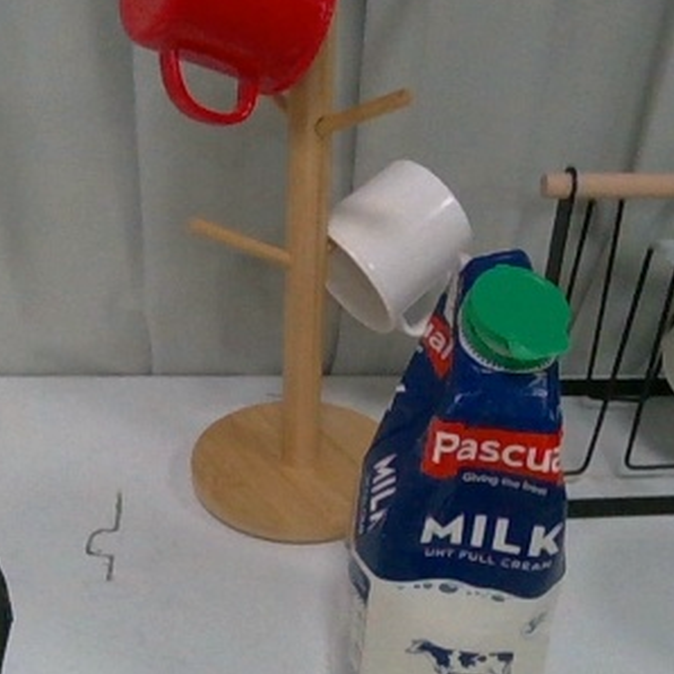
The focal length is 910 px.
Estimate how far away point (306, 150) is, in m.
0.425
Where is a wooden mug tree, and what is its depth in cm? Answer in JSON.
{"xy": [274, 467], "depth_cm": 52.3}
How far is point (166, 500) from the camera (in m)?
0.517
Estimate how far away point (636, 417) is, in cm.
55.3
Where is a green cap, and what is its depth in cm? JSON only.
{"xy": [516, 310], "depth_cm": 26.6}
